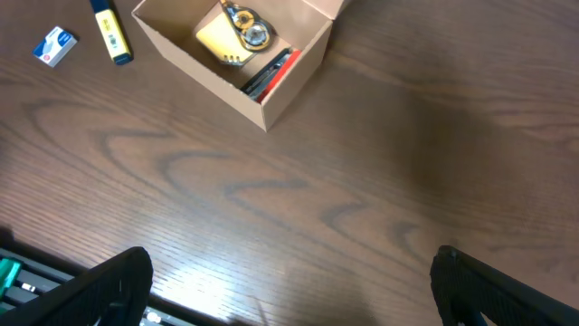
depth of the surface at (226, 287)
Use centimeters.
37.3 centimeters.
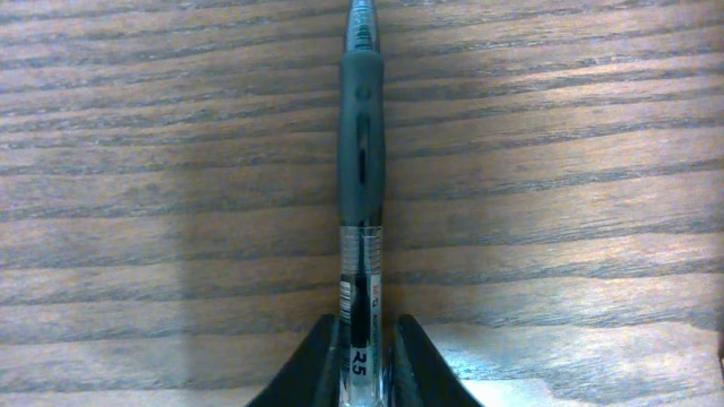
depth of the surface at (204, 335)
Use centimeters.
9.6 centimeters.
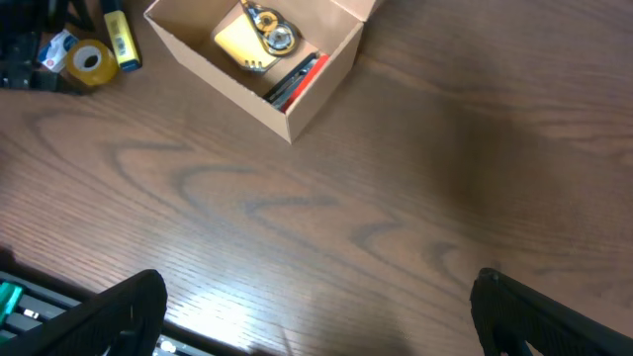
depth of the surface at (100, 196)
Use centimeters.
39.3 centimeters.
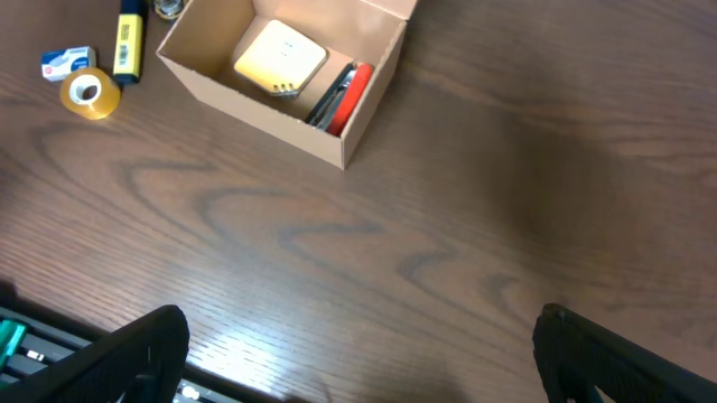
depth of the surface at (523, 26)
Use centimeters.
45.1 centimeters.
